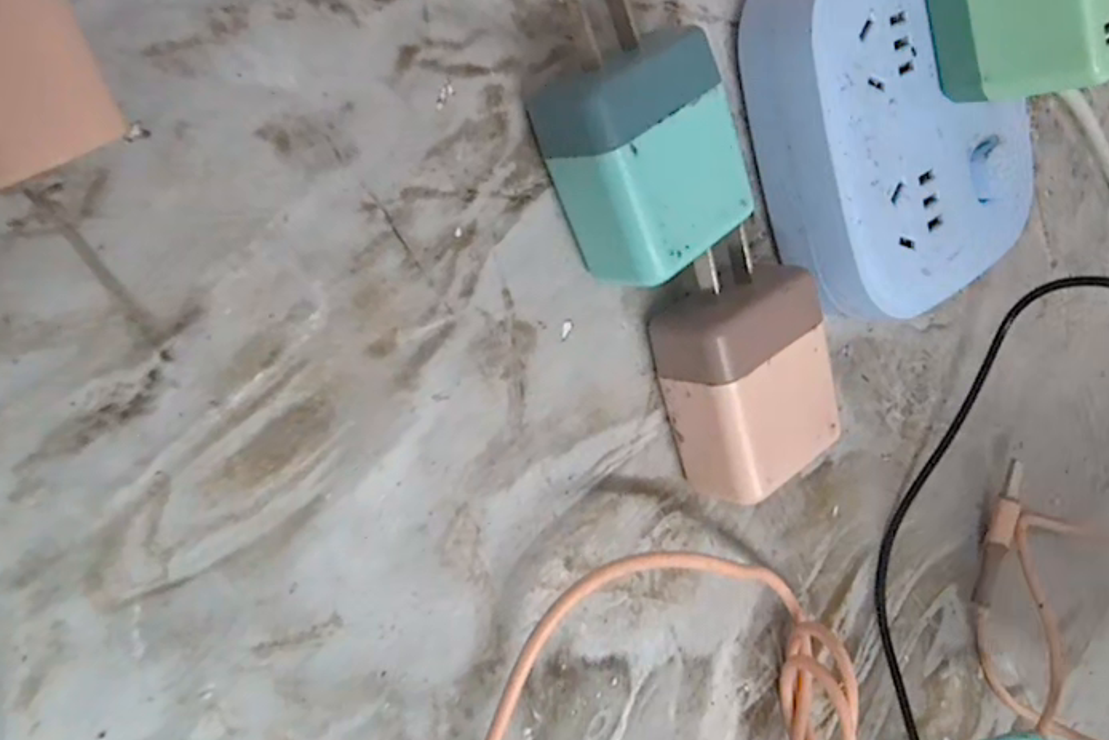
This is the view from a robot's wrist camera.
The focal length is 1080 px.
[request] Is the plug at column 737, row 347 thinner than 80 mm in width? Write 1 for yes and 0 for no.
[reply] 1
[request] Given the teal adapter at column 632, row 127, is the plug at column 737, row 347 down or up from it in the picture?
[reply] down
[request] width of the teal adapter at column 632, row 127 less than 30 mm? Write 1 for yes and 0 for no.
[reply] 0
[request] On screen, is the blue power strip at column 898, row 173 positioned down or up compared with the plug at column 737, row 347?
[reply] up
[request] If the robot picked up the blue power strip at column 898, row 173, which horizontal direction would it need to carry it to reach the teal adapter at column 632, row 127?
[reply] left
